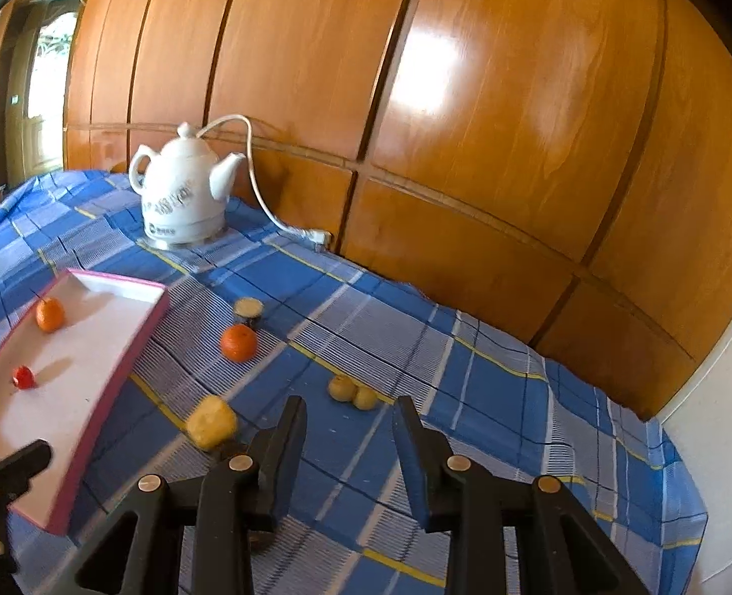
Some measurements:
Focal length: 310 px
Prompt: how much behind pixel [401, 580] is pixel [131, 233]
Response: about 26.4 cm

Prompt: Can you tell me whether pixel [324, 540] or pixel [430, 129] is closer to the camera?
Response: pixel [324, 540]

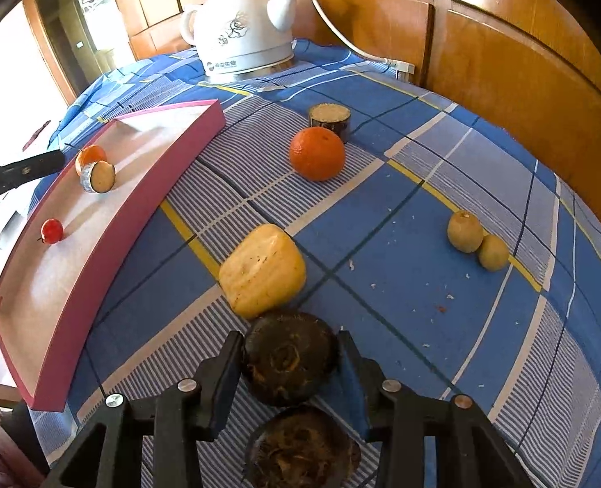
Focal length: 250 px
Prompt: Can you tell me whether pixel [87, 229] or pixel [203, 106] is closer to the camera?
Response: pixel [87, 229]

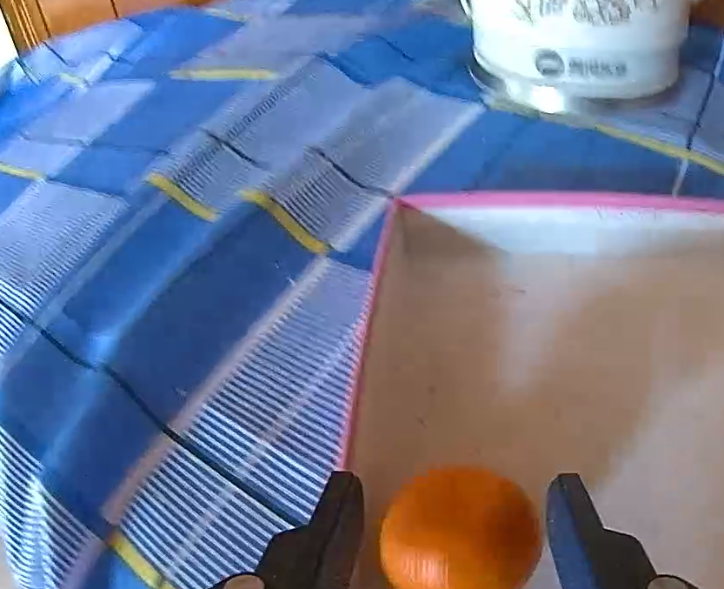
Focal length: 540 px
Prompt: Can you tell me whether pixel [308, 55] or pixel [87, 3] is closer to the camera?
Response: pixel [308, 55]

